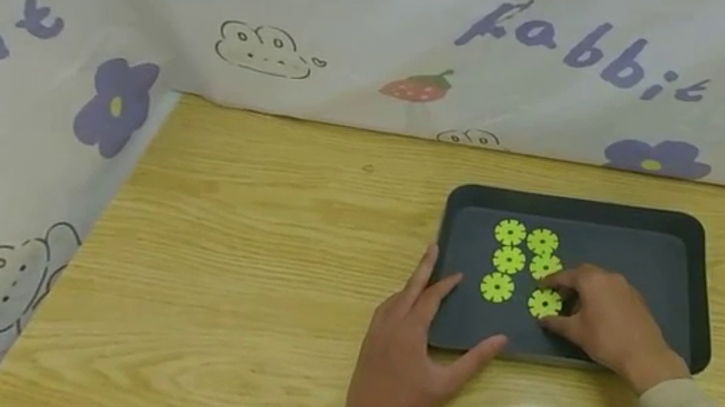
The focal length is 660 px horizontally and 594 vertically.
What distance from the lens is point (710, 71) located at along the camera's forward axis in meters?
0.506

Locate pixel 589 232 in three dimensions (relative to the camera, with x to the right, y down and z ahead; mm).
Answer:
(238, 39, 679)

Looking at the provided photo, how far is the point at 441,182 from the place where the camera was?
716 millimetres

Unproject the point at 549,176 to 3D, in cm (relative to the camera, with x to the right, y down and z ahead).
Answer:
(20.2, -3.0, 70.8)

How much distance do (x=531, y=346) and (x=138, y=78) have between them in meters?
0.506

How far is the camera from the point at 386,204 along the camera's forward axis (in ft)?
2.341

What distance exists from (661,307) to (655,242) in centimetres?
8.5

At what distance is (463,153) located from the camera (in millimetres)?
738

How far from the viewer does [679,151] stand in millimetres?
637

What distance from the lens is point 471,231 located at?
0.682 metres

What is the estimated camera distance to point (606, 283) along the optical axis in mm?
542

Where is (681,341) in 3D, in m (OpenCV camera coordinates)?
(0.297, 0.150, 0.594)

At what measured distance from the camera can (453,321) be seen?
2.068ft

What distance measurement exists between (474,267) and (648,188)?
0.226 m

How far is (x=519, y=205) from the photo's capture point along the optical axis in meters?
0.693

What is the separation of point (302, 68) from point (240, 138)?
0.483 feet
